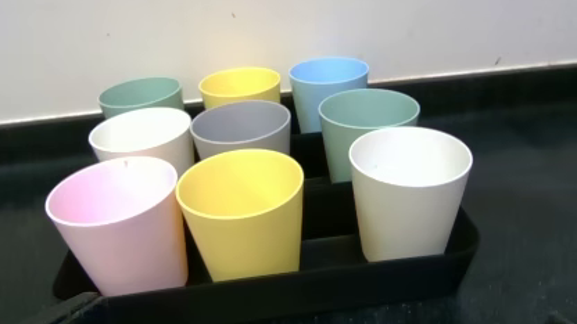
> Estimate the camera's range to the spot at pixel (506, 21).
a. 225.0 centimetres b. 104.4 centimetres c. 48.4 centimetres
c
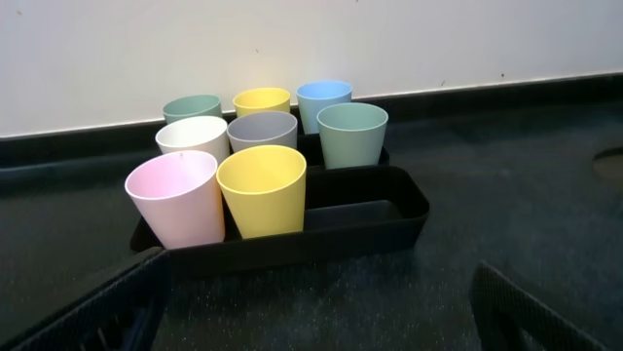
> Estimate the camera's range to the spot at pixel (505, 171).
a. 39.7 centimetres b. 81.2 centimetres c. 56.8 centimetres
a
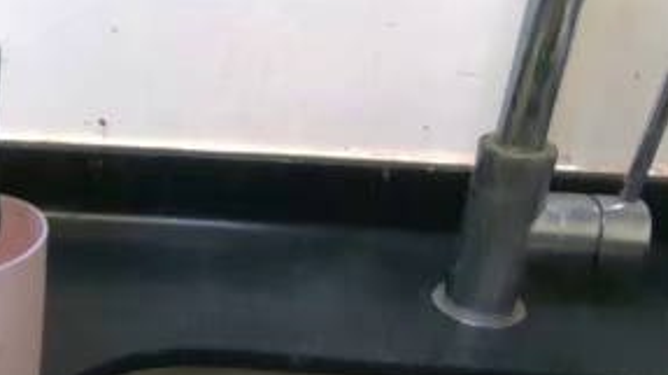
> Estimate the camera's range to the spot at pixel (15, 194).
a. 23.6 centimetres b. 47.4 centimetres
b
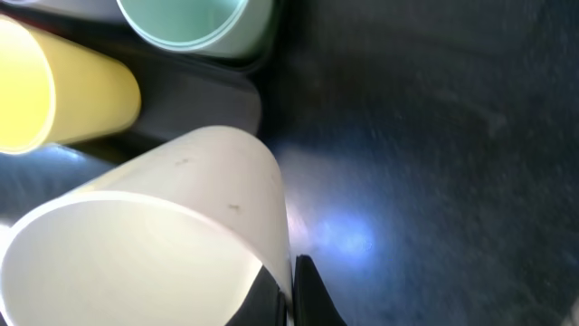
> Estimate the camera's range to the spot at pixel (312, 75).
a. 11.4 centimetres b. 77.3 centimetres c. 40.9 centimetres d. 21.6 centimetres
d
